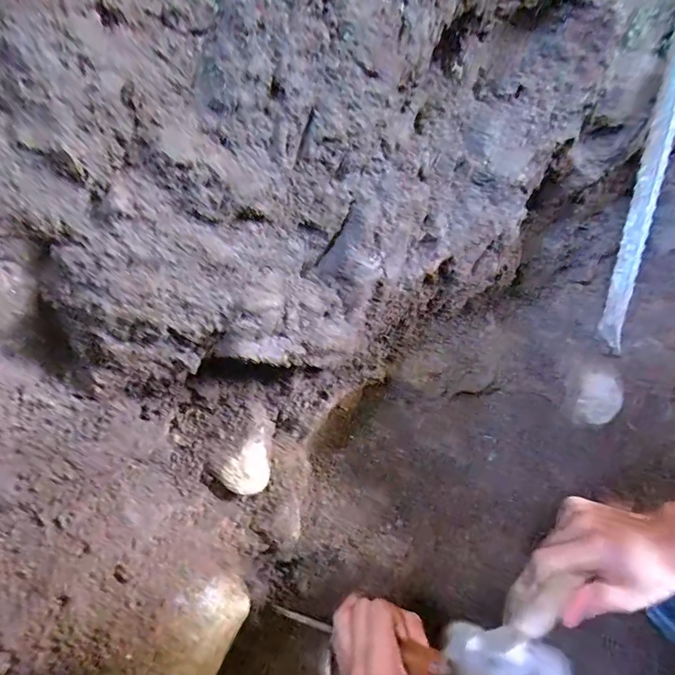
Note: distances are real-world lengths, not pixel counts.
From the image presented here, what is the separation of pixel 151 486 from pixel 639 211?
62.3 centimetres

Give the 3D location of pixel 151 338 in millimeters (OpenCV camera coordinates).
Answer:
(-140, 1, 333)

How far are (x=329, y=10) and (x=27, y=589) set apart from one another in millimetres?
453

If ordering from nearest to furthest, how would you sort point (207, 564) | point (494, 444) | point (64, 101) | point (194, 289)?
1. point (64, 101)
2. point (194, 289)
3. point (207, 564)
4. point (494, 444)

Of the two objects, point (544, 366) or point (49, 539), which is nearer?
point (49, 539)

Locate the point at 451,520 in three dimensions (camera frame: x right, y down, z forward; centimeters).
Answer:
(14.3, 23.1, 55.5)

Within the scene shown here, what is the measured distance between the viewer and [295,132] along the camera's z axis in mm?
304

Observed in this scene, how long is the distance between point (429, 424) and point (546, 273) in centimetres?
28.8

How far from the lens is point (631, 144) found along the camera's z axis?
1.763 feet

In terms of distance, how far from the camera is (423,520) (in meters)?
0.541

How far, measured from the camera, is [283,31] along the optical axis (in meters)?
0.273

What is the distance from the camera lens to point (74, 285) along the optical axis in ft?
0.966

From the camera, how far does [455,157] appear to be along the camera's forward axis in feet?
1.343

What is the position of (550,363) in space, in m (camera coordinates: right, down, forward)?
(0.298, 0.036, 0.619)

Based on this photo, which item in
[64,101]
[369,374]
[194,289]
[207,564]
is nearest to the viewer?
[64,101]

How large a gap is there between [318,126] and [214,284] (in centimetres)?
13.5

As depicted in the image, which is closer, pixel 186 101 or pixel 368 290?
pixel 186 101

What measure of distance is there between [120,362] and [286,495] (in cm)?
21.2

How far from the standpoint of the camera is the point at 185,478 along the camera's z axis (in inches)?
15.87

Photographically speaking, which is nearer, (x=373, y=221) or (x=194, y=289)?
(x=194, y=289)

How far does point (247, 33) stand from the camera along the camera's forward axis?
268 millimetres

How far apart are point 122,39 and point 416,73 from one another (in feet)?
0.675

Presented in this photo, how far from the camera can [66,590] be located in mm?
323
